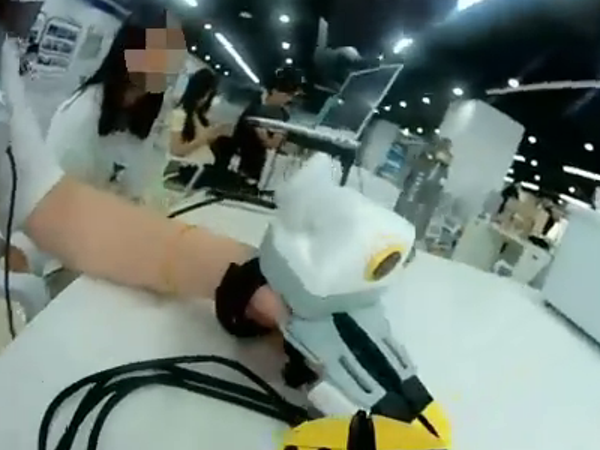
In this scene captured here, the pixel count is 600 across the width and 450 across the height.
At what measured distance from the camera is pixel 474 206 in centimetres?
421.6

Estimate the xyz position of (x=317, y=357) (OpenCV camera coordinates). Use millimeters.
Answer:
(7, 70, 158)

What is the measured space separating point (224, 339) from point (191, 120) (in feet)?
6.675

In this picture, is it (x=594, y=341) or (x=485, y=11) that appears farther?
(x=485, y=11)

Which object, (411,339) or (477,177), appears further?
(477,177)

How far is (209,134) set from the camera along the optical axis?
2081mm

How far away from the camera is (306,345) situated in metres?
0.161

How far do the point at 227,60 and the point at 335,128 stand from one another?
5655 mm

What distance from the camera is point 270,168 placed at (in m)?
2.031

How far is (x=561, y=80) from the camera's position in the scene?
2.616m

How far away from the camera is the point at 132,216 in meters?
0.253

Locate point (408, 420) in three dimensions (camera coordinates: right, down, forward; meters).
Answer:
(0.057, 0.110, 0.146)

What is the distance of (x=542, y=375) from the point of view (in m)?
0.271

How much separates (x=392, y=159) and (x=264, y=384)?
552.5 cm

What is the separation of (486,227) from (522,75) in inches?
87.84

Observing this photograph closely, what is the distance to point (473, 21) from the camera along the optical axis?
281.5 cm

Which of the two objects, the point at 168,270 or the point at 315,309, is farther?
the point at 168,270

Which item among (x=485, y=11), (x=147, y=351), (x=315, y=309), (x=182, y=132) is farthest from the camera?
(x=485, y=11)

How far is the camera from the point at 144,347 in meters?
0.195

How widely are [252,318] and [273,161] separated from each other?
187.9cm

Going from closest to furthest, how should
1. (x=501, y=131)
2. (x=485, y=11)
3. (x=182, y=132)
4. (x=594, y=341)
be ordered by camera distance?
(x=594, y=341) → (x=182, y=132) → (x=485, y=11) → (x=501, y=131)

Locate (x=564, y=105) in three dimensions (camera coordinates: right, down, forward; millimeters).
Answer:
(3593, -1905, 3133)

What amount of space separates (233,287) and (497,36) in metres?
4.191
